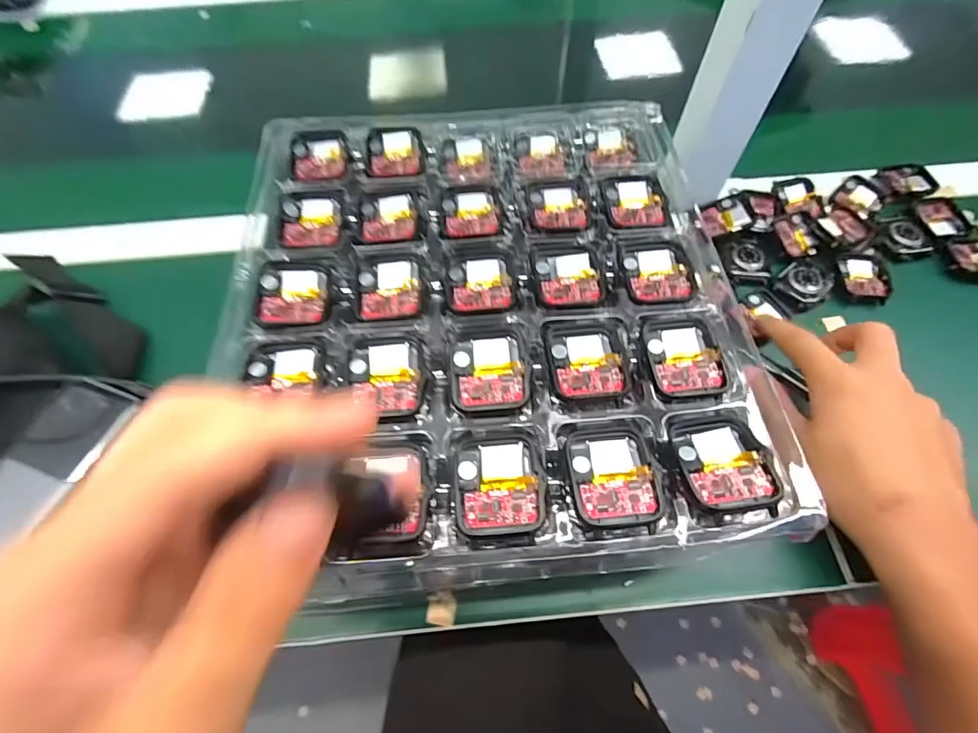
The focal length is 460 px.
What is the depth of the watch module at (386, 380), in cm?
22.0
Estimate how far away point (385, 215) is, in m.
0.27
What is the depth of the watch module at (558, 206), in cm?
27.7
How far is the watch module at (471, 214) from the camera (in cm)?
27.5
